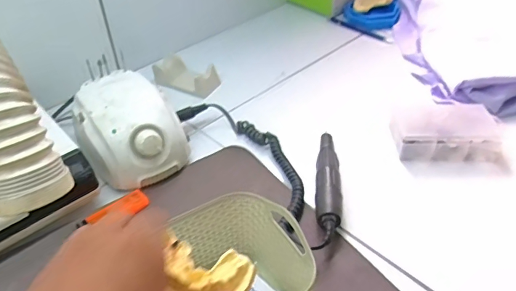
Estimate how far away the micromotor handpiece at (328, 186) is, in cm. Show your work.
Edges: (325, 133), (324, 227)
True size ≈ 10.6 cm
Size in the image = √((325 − 324)² + (227 − 133)²) = 94 px
Focal length ≈ 440 px
Depth = focal length × true size / size in the image = 440 × 10.6 / 94 = 49.6 cm
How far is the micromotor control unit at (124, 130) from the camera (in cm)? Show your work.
Edges: (101, 77), (154, 183)
True size ≈ 14.1 cm
Size in the image = √((154 − 101)² + (183 − 77)²) = 119 px
Depth = focal length × true size / size in the image = 440 × 14.1 / 119 = 52.1 cm
